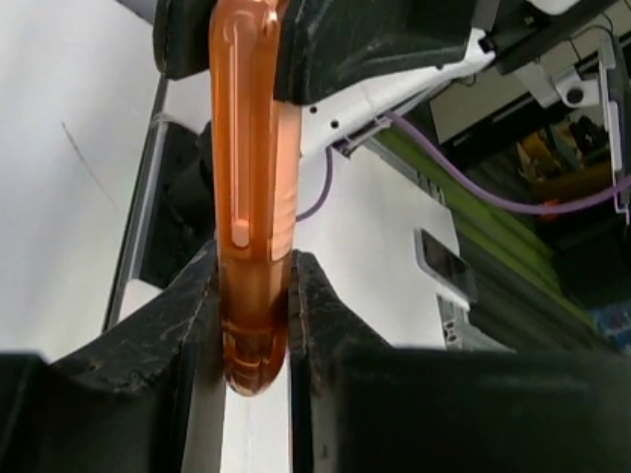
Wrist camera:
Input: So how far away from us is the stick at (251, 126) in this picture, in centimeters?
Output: 9.3 cm
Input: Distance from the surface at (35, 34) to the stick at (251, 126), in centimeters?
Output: 56.1 cm
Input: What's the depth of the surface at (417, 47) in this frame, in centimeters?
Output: 12.5 cm
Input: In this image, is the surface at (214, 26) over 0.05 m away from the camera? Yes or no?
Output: yes
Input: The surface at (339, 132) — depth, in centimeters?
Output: 50.0 cm
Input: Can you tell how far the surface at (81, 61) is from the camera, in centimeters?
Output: 58.3 cm
